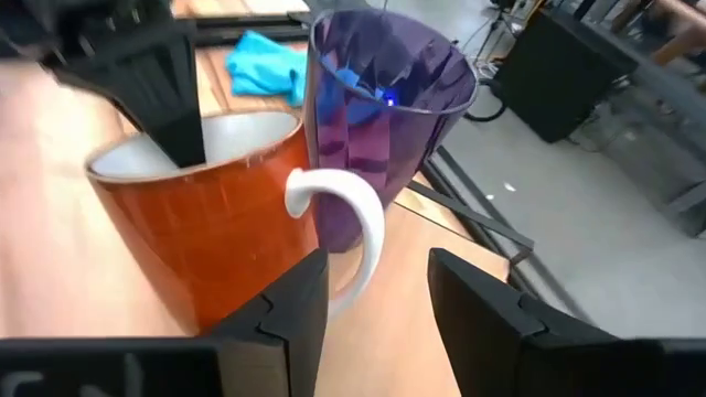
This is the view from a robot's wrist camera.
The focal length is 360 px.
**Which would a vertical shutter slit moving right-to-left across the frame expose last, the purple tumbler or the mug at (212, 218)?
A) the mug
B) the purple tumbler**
A) the mug

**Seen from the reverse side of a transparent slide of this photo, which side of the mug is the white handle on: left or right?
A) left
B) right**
A) left

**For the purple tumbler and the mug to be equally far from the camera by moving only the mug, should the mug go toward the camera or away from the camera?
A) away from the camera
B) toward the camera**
A) away from the camera

